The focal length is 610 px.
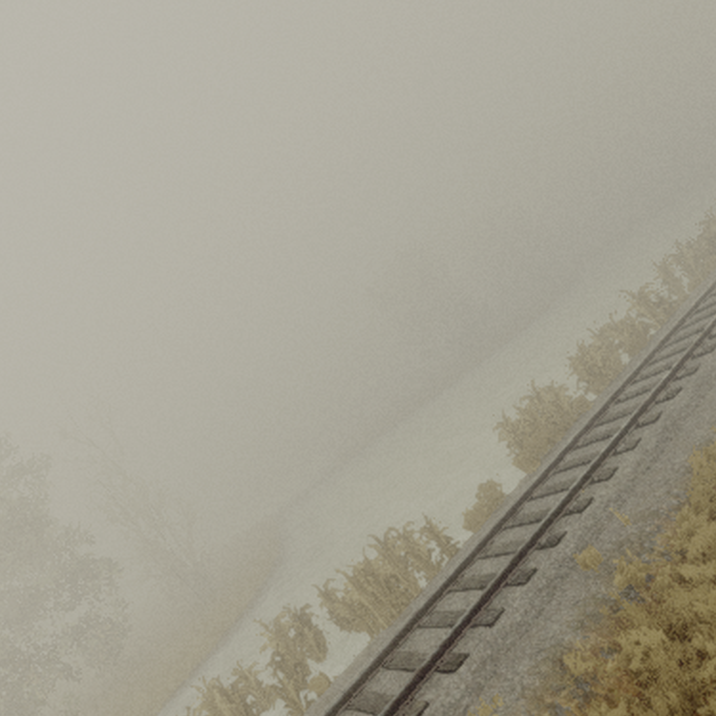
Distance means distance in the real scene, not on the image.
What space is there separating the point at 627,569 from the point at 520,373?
28.7 metres

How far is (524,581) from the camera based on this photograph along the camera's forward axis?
32.0ft

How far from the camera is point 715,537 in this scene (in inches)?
331

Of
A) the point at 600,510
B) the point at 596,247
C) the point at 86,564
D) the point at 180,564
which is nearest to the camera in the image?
the point at 600,510

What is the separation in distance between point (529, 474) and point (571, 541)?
18.7ft

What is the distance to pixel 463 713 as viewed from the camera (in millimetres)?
7713

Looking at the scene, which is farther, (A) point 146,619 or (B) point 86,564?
(A) point 146,619

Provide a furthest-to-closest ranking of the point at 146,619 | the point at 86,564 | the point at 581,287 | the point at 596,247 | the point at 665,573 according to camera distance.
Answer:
the point at 596,247 → the point at 581,287 → the point at 146,619 → the point at 86,564 → the point at 665,573

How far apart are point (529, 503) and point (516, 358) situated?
30.9 metres

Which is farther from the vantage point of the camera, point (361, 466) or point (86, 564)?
point (361, 466)

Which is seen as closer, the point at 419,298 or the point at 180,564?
the point at 180,564

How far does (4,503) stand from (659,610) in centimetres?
2643

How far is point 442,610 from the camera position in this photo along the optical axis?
10.8 m

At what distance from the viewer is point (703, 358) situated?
1462 cm

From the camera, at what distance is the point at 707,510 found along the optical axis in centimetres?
902

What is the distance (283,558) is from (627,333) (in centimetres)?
1939

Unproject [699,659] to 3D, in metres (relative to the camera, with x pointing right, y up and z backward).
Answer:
(3.73, -3.36, -6.71)
